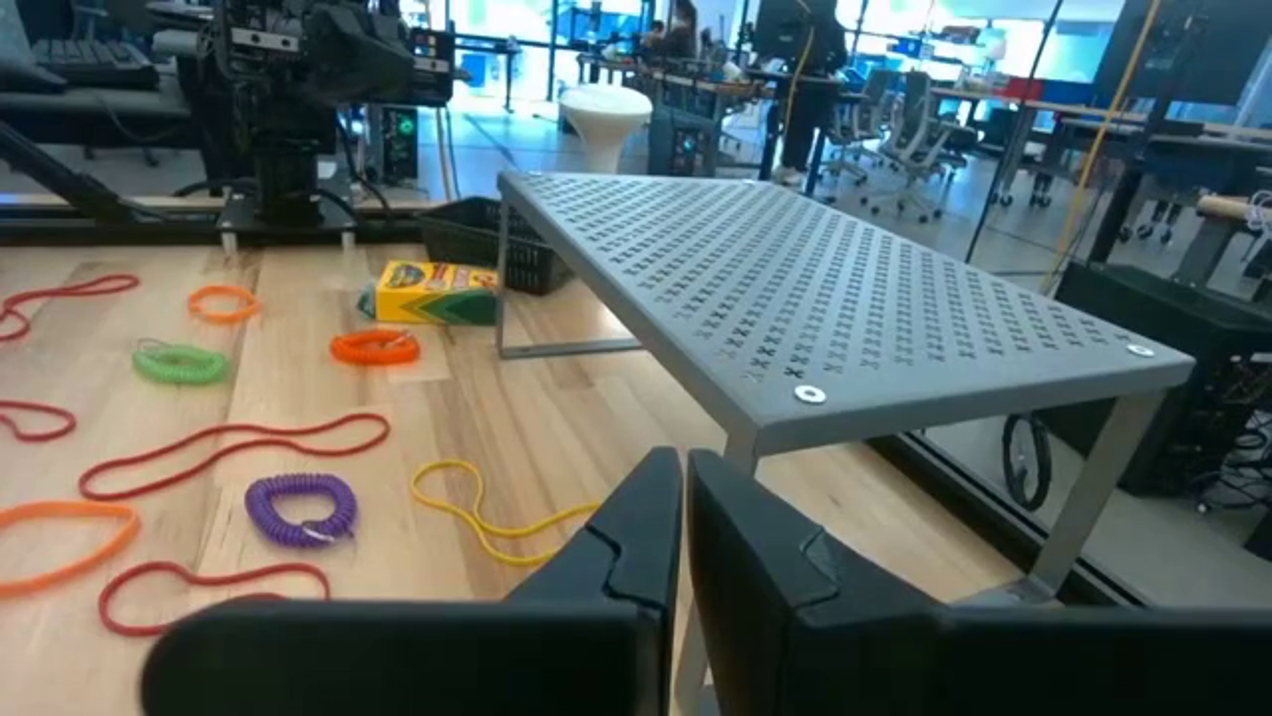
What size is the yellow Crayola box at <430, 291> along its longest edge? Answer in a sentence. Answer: That's around 9.1 cm.
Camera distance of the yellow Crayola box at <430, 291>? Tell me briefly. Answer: Close to 51.7 cm.
